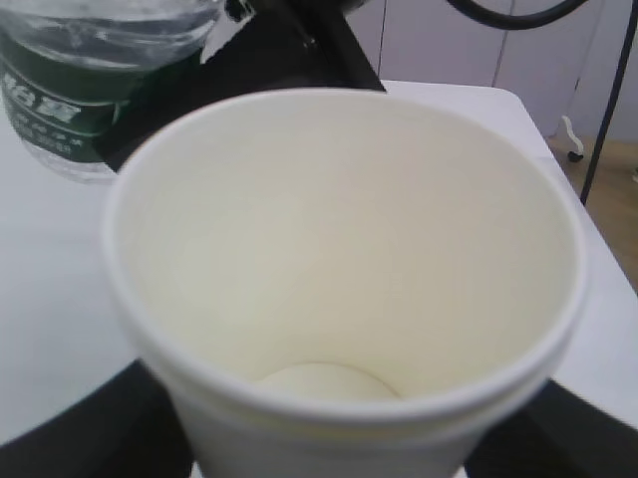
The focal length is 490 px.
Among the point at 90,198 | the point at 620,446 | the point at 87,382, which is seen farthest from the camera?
the point at 90,198

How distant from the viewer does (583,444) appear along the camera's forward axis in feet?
0.214

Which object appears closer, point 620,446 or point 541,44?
point 620,446

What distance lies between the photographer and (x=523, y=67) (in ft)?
5.395

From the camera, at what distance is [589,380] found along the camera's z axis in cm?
21.9

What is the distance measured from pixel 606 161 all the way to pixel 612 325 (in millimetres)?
1777

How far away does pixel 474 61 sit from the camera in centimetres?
161.5

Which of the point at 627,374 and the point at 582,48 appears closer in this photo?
the point at 627,374

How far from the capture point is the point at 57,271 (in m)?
0.271

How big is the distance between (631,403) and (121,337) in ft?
0.748

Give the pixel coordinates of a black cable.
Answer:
(615, 91)

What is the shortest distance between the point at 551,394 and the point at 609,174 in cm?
189.2

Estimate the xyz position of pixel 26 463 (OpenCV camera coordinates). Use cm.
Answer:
(-3.7, 3.0, 6.2)

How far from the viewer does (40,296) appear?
25.5 cm

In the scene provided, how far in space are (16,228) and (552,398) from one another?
0.316 metres

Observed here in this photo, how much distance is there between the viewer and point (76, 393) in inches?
8.17

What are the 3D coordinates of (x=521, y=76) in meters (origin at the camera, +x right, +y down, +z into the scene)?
(0.683, -0.495, 1.666)

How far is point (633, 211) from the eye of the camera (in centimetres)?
151.3
